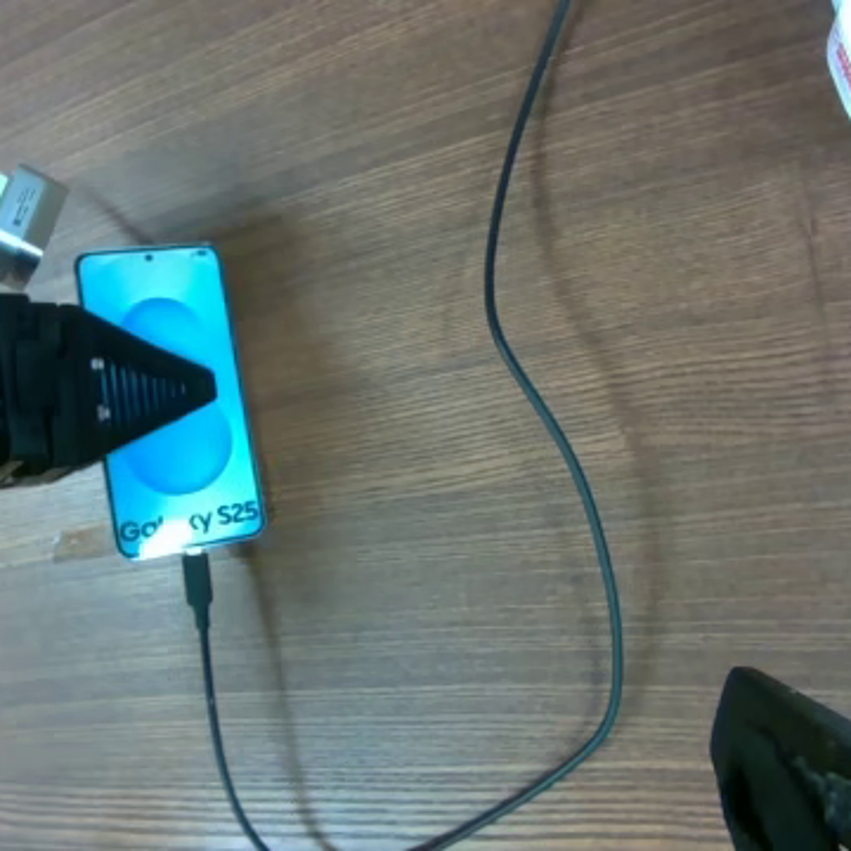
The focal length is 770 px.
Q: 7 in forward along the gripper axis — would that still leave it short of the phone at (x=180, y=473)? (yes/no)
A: yes
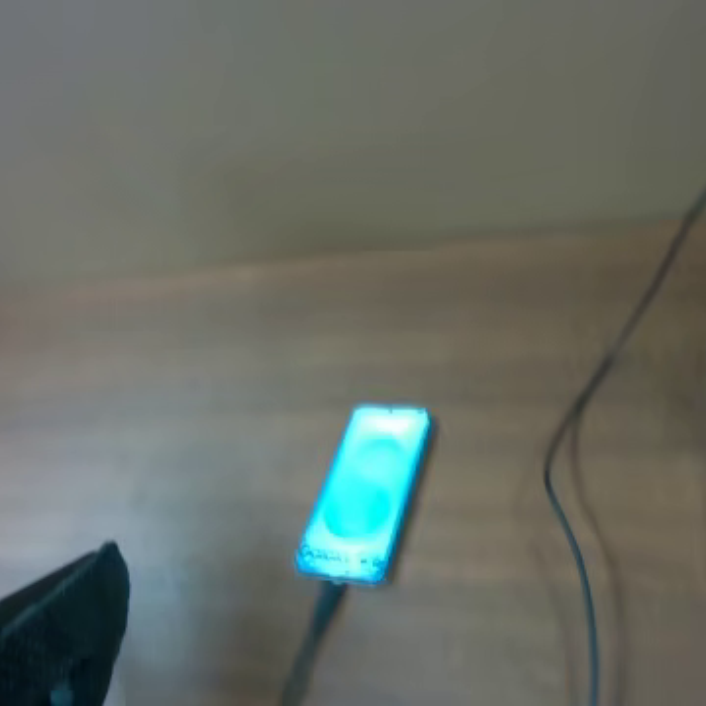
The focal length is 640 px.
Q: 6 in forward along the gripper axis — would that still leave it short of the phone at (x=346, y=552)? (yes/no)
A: yes
